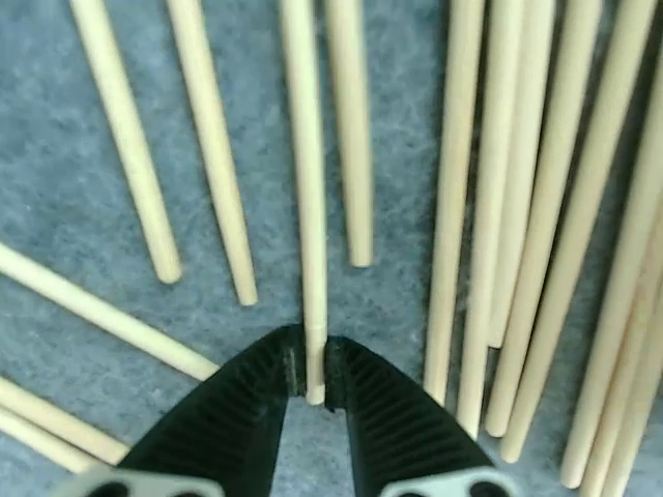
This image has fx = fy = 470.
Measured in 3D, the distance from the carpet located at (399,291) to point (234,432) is 5 cm.
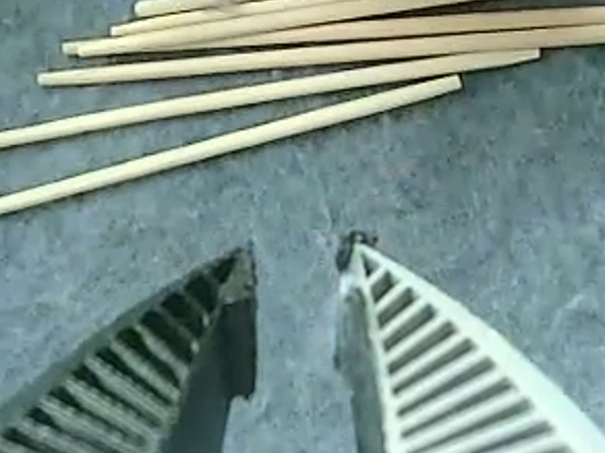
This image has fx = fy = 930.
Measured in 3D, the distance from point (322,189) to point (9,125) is 11 cm.
